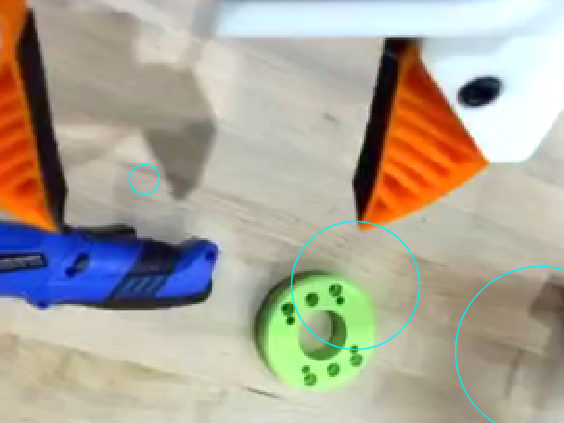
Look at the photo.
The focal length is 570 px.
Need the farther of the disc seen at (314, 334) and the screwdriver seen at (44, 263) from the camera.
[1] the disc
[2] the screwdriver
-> 1
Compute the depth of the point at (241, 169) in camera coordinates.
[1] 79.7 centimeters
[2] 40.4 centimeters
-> 2
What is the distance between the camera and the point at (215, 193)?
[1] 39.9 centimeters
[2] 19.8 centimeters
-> 1
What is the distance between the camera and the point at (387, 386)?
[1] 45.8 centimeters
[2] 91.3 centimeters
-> 1
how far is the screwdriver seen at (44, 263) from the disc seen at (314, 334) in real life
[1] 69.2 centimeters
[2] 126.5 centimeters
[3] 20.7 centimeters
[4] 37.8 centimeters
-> 3
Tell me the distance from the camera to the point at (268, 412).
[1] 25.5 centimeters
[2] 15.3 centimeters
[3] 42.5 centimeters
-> 3
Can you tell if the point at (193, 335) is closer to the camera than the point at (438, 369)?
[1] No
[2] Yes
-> 2
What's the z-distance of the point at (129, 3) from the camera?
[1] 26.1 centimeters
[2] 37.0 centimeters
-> 2
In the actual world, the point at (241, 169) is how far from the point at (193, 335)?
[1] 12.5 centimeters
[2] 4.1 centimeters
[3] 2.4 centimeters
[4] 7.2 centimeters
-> 1
